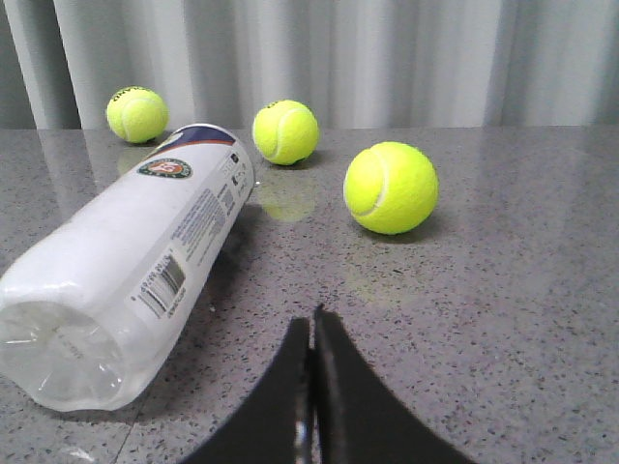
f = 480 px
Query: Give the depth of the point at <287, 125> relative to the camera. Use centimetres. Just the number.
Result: 46.3
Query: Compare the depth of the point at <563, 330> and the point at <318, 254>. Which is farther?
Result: point at <318, 254>
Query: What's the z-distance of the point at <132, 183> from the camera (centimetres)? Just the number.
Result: 25.5
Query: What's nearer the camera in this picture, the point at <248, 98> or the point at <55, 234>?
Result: point at <55, 234>
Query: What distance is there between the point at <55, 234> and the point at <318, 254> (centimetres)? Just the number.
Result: 17.0
